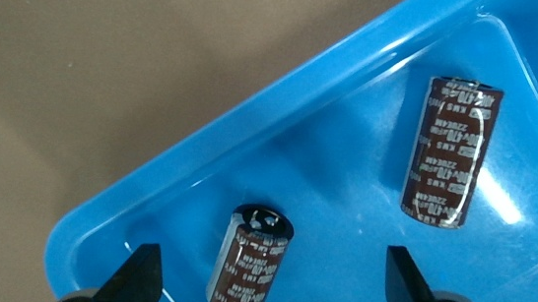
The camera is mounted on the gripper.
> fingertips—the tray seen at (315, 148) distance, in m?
0.06 m
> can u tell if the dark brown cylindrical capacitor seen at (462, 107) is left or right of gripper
Right
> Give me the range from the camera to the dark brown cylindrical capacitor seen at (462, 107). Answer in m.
0.15 m
